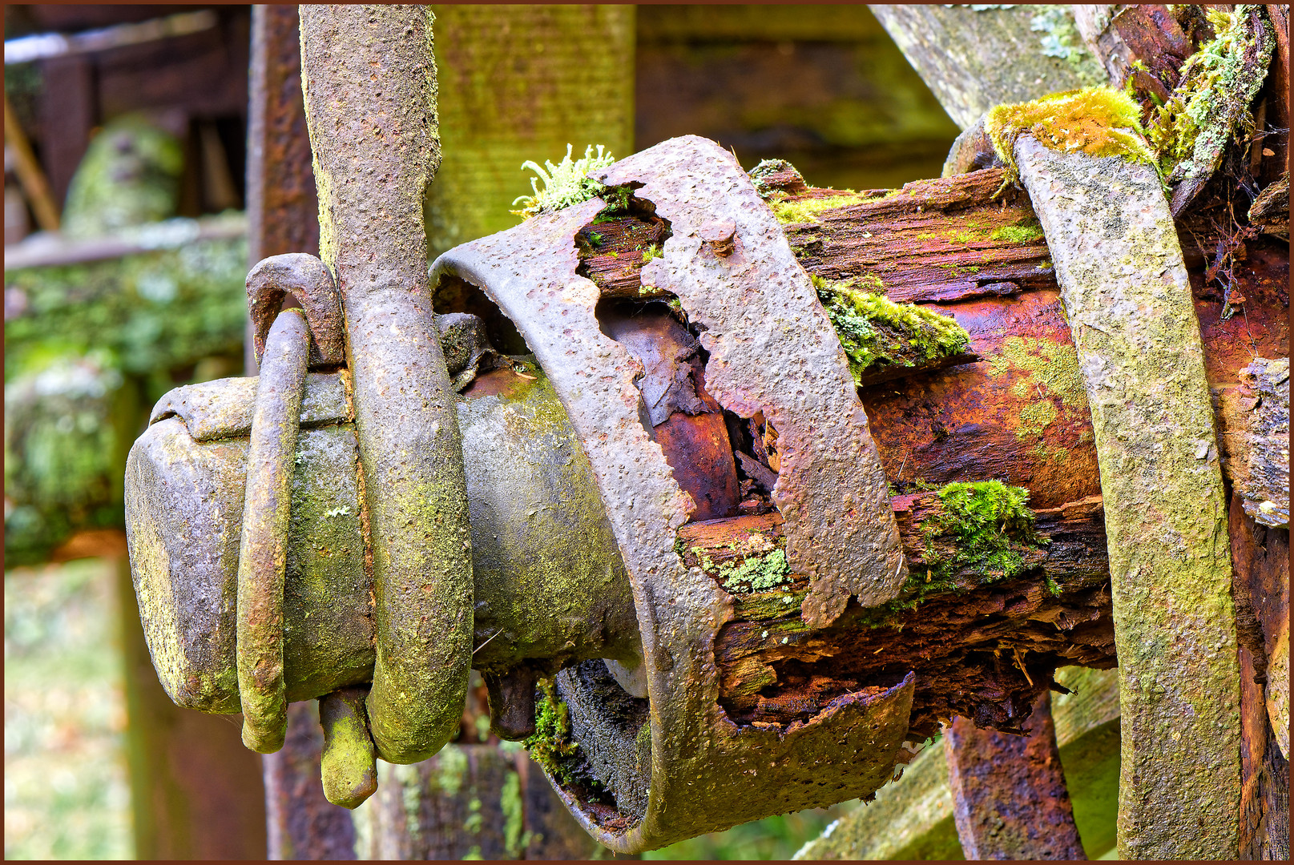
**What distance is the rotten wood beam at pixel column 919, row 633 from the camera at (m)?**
About 0.648 metres

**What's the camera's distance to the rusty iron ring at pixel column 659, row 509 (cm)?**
About 60.4 centimetres

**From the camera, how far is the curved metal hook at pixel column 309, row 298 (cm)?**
About 65.5 centimetres

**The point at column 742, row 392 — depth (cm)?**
About 61.6 centimetres

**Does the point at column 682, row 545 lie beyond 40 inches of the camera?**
No

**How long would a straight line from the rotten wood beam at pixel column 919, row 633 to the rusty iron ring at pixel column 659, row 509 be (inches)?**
About 5.1 inches

